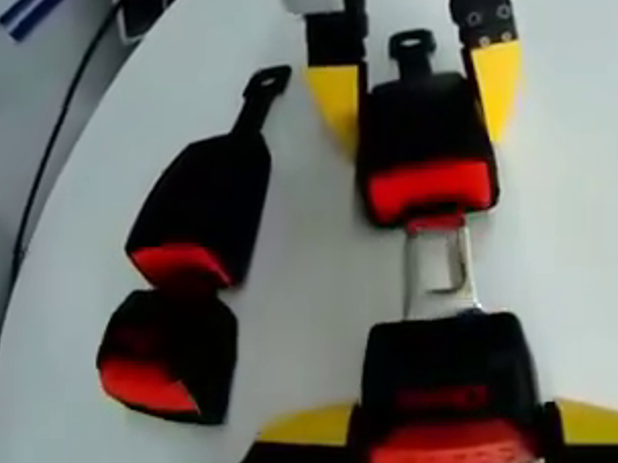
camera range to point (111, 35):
1667 mm.
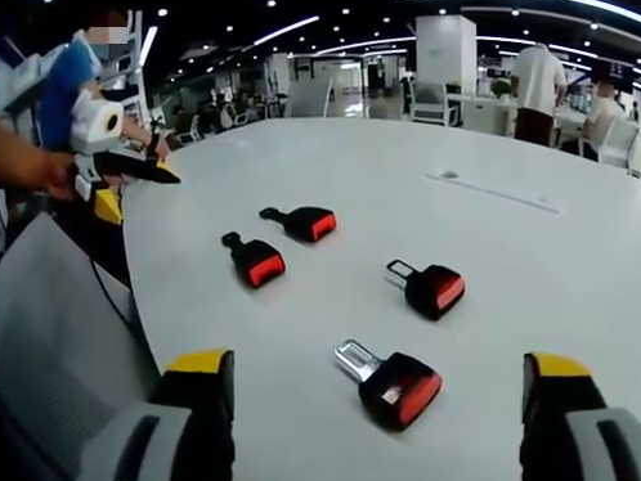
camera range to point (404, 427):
151 mm.
